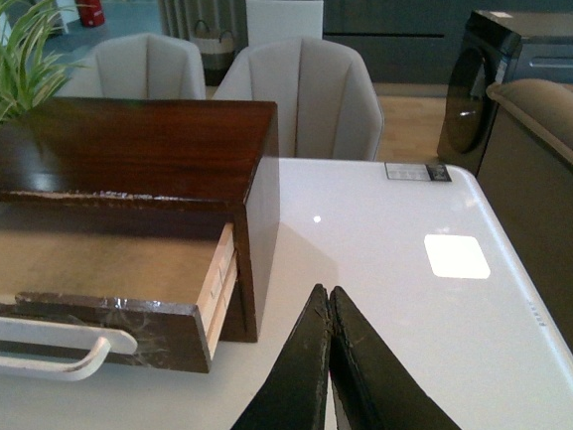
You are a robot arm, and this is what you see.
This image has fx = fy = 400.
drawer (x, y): x=169, y=330
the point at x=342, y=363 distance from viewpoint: 8.0 cm
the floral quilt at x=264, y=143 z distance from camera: Not in view
